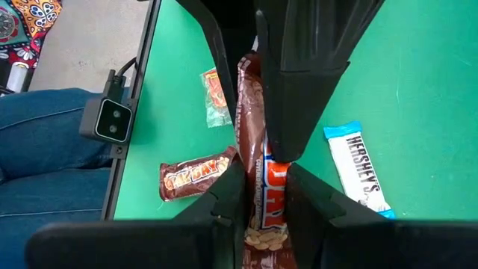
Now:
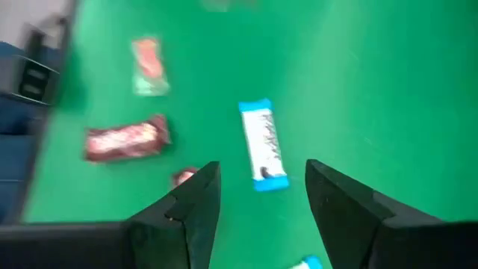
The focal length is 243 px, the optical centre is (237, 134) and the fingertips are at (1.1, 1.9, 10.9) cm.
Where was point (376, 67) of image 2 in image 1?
out of view
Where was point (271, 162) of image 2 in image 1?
[369, 194]
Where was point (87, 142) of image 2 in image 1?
[161, 178]
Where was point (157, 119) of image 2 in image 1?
[233, 151]
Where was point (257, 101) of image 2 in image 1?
[345, 126]
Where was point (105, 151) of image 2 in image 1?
[180, 188]
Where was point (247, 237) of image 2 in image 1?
out of view
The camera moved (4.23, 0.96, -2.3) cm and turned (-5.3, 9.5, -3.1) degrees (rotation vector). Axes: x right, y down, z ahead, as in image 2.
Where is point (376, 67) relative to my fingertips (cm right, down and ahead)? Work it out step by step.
In image 1: out of view, so can't triangulate
Estimated depth: about 26.6 cm
Right of the camera: about 15.4 cm
Down from the camera: about -7.3 cm
From the fingertips = (right, down, depth) - fingertips = (15.4, -7.3, 26.6) - (1.1, 1.9, 10.9) = (14.3, -9.2, 15.7) cm
Is that point where the fingertips would close? no
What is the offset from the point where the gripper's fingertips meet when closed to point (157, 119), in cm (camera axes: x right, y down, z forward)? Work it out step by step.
In image 1: (233, 151)
Lens distortion: small
Corrected for the turn = (233, 151) rotated by (5.3, -9.5, 3.1) degrees = (192, 127)
Parallax in x = 192 - 157 = 35 px
Pixels from centre = 192 - 237 = -45 px
Depth = (focal length * move right - pixels from centre * move ahead) / parallax = (243 * 4.23 - (-45) * (-2.3)) / 35 = (1027.89 - 103.5) / 35 = 924.39 / 35 = 26.4 cm
Right of the camera = (x - centre x) * depth / focal length = (157 - 237) * 26.4 / 243 = -8.7 cm
Down from the camera = (y - centre y) * depth / focal length = (119 - 134) * 26.4 / 243 = -1.6 cm
From the fingertips = (right, down, depth) - fingertips = (-8.7, -1.6, 26.4) - (1.1, 1.9, 10.9) = (-9.8, -3.5, 15.5) cm
Is that point where the fingertips would close? no
